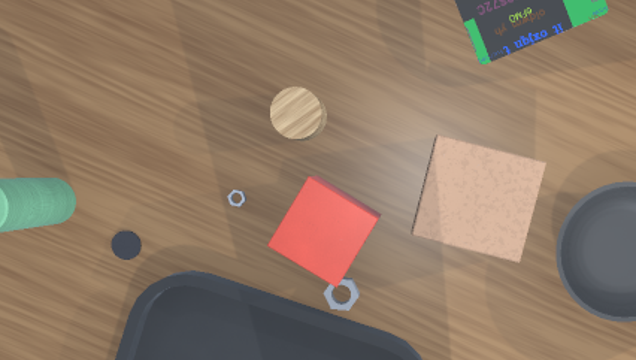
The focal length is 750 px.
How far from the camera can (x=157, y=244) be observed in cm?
49.4

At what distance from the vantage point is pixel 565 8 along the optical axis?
459 mm

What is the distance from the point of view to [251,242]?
1.595ft

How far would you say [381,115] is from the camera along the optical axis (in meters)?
0.475

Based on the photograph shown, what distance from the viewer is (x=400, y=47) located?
473 millimetres

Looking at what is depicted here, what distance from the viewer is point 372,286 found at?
477 mm

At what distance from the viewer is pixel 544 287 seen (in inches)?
18.25

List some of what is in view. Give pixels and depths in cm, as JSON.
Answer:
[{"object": "bowl", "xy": [626, 251], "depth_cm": 45.3}, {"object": "nut", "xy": [336, 302], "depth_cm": 47.2}, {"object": "cylinder", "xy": [297, 114], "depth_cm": 45.5}, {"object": "cube", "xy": [324, 229], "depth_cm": 43.3}, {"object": "box", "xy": [478, 197], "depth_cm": 42.7}]
